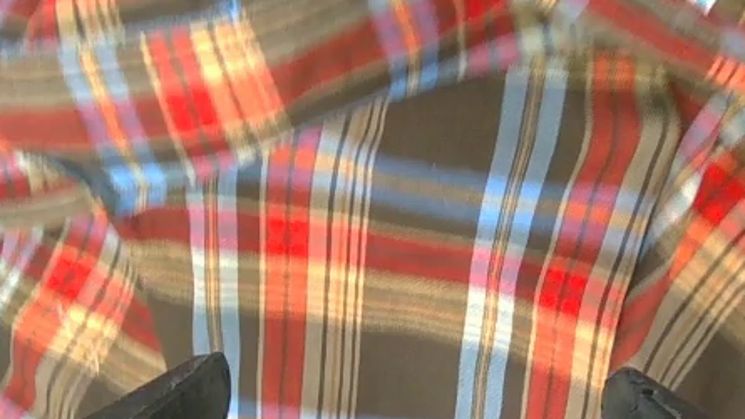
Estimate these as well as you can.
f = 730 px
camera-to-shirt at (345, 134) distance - 27cm
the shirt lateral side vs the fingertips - left
